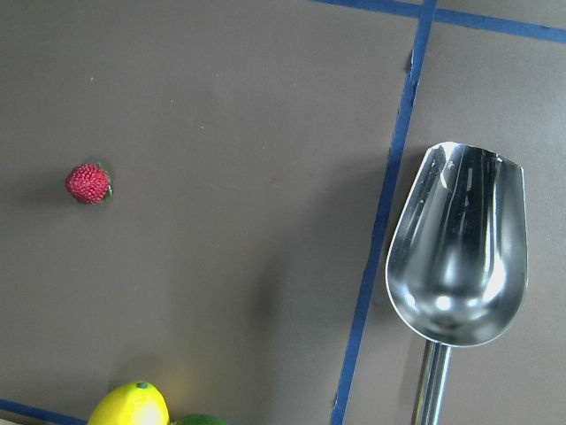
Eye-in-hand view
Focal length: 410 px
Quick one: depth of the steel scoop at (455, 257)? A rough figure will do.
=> About 30 cm
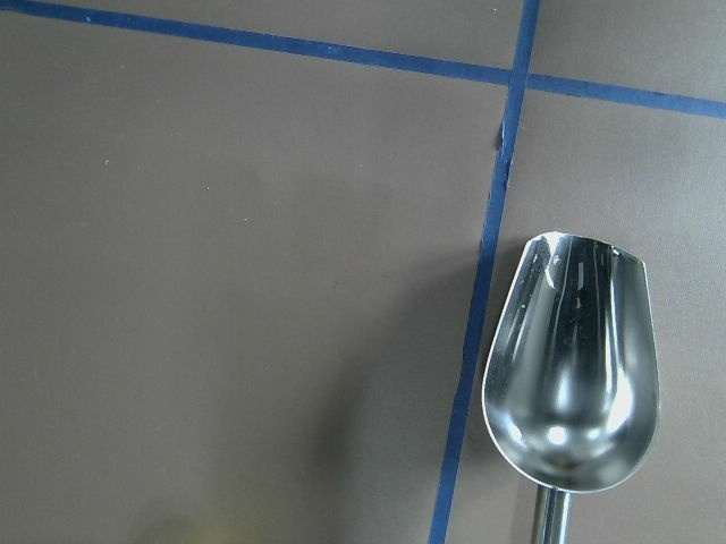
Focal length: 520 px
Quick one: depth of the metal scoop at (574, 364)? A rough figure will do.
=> About 31 cm
